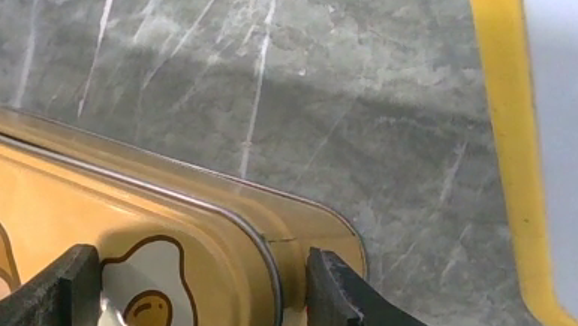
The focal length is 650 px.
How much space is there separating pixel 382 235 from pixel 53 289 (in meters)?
0.103

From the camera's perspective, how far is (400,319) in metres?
0.100

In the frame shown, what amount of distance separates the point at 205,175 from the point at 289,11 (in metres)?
0.058

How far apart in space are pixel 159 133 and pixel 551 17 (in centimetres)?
12.7

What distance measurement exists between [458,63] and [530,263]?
61 millimetres

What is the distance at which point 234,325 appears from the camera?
0.424 ft

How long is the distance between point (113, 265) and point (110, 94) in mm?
108

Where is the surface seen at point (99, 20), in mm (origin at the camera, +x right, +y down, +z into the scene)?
(-72, -54, 241)

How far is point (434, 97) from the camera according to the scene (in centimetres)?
18.6

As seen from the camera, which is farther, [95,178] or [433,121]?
[433,121]

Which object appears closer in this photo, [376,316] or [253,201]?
[376,316]

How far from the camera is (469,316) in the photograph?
0.177m

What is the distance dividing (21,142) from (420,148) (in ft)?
0.356

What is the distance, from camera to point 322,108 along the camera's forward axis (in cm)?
20.0

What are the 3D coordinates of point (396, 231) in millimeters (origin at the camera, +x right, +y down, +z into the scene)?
(30, 19, 187)

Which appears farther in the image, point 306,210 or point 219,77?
point 219,77

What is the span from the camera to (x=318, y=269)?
132mm

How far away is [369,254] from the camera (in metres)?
0.190

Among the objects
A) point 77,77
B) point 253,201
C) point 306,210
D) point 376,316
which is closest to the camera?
point 376,316

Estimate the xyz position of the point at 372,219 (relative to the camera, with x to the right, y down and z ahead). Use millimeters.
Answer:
(23, 16, 191)

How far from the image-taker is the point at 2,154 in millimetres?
162

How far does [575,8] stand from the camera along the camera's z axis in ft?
0.564

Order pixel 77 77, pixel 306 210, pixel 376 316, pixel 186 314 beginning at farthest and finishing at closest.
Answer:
1. pixel 77 77
2. pixel 306 210
3. pixel 186 314
4. pixel 376 316
